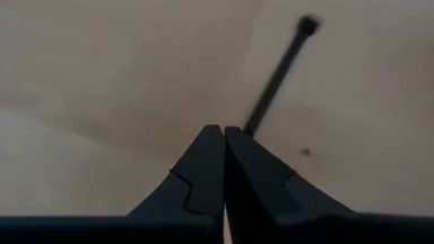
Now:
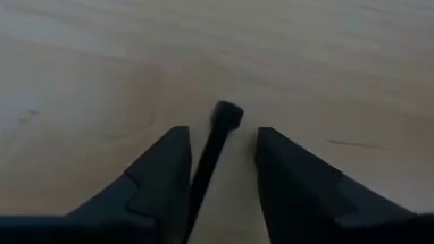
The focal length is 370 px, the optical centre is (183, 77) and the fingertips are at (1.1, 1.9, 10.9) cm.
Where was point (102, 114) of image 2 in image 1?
[215, 17]
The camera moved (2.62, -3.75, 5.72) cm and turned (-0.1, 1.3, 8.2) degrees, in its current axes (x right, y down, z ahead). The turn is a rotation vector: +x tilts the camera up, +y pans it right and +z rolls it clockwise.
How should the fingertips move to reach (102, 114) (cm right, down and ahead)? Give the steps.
Match in image 1: (215, 17)
Lens distortion: small
With the camera's turn undone = (215, 17) rotated by (0.1, -1.3, -8.2) degrees = (198, 13)
Shift in y = 13 - 114 = -101 px
Pixels from centre = 13 - 77 = -64 px
Depth = (focal length · move down - pixels from centre · move ahead) / shift = (370 · (-3.75) - (-64) · 5.72) / (-101) = (-1387.5 - (-366.08)) / (-101) = -1021.42 / (-101) = 10.1 cm
Right of the camera = (x - centre x) · depth / focal length = (102 - 183) · 10.1 / 370 = -2.2 cm
Down from the camera = (y - centre y) · depth / focal length = (114 - 77) · 10.1 / 370 = 1.0 cm
Offset = (right, down, depth) - fingertips = (-2.2, 1.0, 10.1) - (1.1, 1.9, 10.9) = (-3.3, -0.9, -0.8) cm
Between the fingers? maybe
